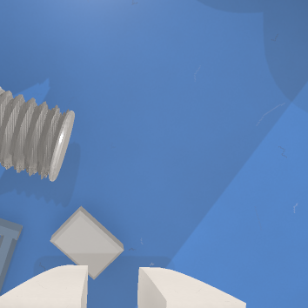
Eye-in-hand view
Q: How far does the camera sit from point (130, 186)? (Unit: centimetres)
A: Looks like 14 cm.
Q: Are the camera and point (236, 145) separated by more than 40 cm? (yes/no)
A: no
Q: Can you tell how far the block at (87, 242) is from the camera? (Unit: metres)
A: Depth: 0.14 m.
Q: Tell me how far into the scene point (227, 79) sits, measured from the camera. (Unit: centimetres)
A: Point (227, 79) sits about 14 cm away.
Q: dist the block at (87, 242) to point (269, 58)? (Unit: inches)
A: Looks like 4 in.
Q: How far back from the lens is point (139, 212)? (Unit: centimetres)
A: Close to 15 cm.
